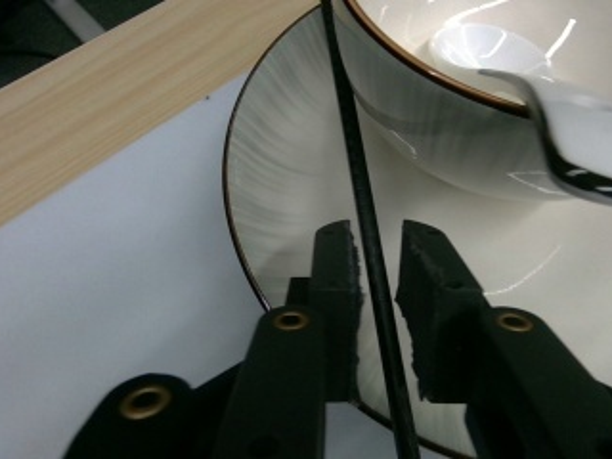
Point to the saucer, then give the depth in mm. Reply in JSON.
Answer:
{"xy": [299, 144], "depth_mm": 151}

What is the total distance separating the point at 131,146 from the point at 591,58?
17.0 cm

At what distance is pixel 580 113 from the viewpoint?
0.06m

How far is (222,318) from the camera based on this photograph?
14.0 centimetres

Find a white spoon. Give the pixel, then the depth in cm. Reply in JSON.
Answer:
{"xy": [595, 144], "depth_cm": 5.2}

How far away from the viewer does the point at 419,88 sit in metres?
0.09

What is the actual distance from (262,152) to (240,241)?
3.9 cm

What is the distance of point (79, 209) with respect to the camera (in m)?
0.16

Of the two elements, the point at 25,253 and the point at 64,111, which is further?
the point at 64,111

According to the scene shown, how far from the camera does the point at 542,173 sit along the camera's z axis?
88 millimetres

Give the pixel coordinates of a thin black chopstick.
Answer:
(362, 192)

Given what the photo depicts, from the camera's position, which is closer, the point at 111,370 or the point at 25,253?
the point at 111,370

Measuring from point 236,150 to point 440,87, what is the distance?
70 millimetres

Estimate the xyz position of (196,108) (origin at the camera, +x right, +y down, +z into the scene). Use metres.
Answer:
(-0.046, -0.051, 0.180)

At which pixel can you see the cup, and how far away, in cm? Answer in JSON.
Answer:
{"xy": [433, 123], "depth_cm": 9.3}

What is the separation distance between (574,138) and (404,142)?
0.06 m

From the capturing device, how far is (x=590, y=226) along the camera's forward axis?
0.14 m

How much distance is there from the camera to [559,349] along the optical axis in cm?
5.9

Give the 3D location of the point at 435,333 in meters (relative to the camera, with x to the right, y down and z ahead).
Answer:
(0.024, 0.019, 0.074)

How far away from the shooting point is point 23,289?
0.494 ft

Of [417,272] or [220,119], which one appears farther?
[220,119]
